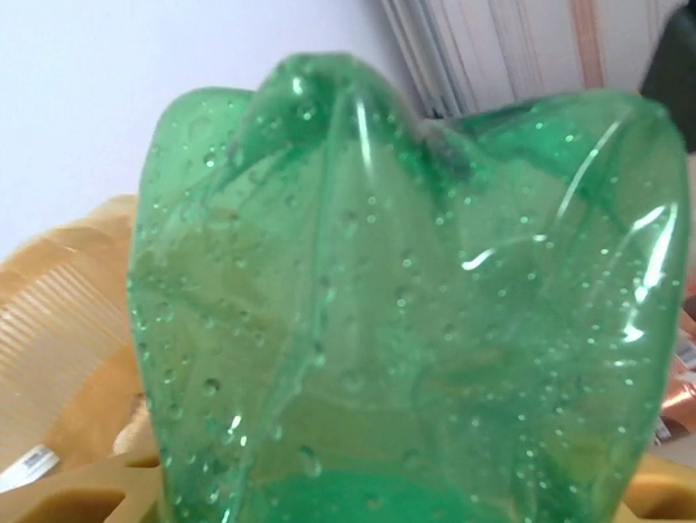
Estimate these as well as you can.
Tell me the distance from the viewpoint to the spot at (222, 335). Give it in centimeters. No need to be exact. Close to 6 centimeters.
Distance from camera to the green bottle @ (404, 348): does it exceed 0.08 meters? no
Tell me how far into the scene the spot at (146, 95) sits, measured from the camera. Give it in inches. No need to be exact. About 23 inches from the camera.
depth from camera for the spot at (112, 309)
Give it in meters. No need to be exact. Looks like 0.38 meters.
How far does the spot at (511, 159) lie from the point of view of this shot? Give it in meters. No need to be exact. Estimated at 0.06 meters.
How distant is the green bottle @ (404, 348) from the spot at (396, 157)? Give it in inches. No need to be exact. ~1 inch
